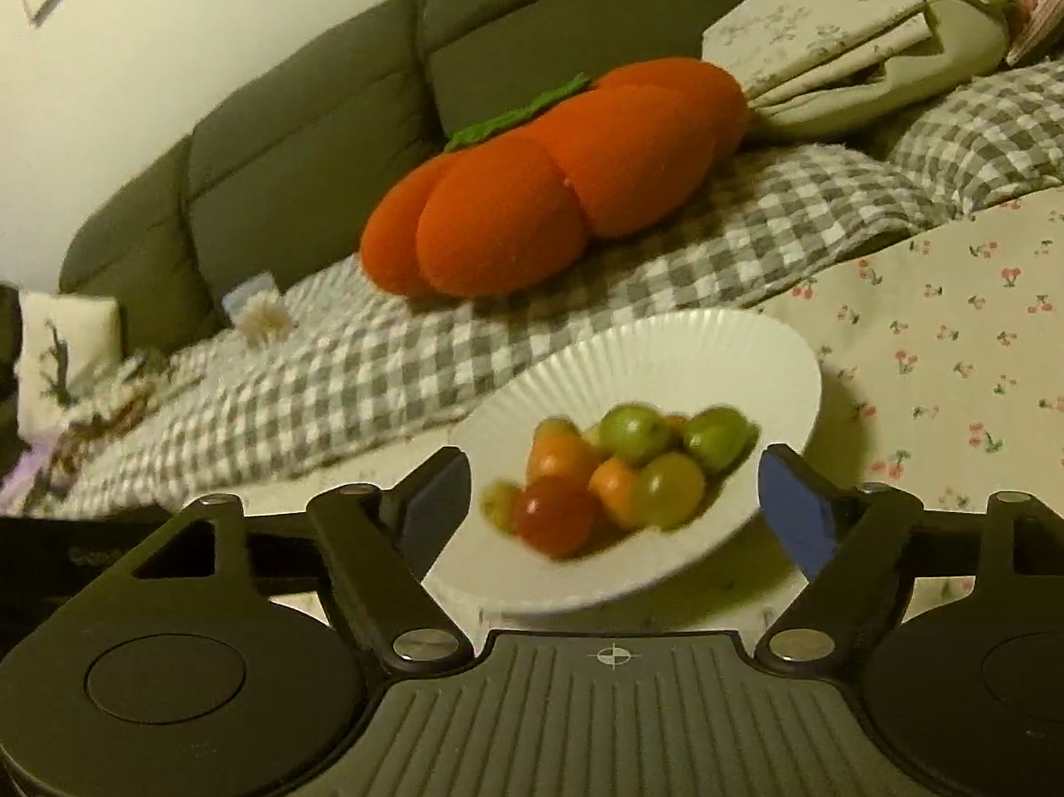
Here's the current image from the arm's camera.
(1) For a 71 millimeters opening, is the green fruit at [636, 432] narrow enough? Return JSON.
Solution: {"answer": true}
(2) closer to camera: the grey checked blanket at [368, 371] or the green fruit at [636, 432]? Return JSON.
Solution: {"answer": "green fruit"}
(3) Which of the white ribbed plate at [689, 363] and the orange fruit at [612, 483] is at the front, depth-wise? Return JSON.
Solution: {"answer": "orange fruit"}
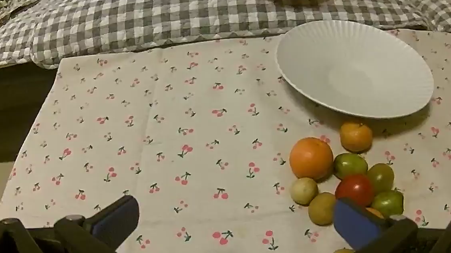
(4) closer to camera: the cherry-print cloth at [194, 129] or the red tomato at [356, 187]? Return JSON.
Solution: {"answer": "red tomato"}
